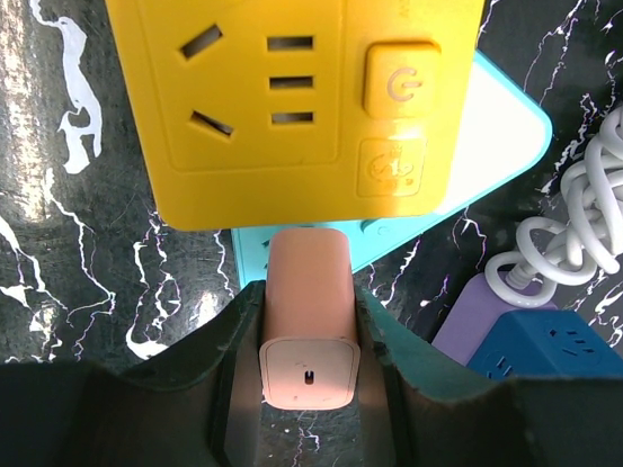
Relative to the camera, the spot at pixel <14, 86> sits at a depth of 138 mm.
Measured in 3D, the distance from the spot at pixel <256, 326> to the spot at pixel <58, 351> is 136 mm.
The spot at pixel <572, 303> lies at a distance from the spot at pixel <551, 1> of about 238 mm.
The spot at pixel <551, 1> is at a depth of 182 mm.
